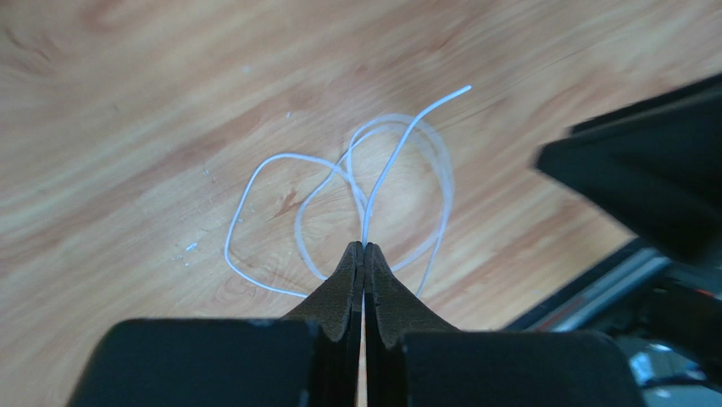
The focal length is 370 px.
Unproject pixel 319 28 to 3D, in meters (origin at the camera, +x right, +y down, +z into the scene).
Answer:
(-0.032, -0.123, 0.250)

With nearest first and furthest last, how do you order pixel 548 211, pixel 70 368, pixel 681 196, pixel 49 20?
pixel 681 196 → pixel 49 20 → pixel 70 368 → pixel 548 211

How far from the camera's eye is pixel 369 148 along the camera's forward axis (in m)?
0.275

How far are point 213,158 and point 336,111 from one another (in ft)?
0.298

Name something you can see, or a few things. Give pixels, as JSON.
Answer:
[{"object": "white cable", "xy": [365, 216]}]

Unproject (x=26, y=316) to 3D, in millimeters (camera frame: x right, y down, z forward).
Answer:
(-226, 73, 241)

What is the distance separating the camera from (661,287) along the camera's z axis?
0.365m

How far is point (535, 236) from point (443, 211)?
0.096 meters

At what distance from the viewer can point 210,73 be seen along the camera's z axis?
239 mm

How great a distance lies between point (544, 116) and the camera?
1.006 feet

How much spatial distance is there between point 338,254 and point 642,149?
203mm

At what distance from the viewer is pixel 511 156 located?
0.306m

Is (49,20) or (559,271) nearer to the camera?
(49,20)

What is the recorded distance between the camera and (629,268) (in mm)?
368

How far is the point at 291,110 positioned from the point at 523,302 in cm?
26.7

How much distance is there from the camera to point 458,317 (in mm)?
326

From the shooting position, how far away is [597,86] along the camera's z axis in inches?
12.34
